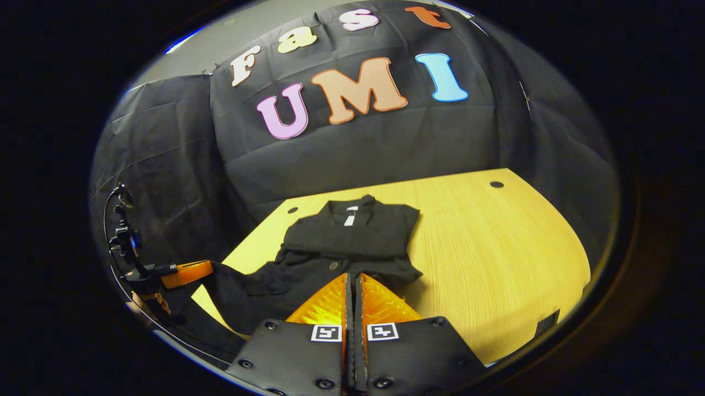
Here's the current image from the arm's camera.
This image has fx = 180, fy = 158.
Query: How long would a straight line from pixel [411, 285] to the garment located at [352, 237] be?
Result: ~20.8 centimeters
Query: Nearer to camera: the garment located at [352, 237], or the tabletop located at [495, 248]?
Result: the tabletop
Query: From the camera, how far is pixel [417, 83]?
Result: ~51.4 centimeters
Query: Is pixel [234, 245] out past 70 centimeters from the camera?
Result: yes
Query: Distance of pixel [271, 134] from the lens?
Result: ~79.7 centimeters
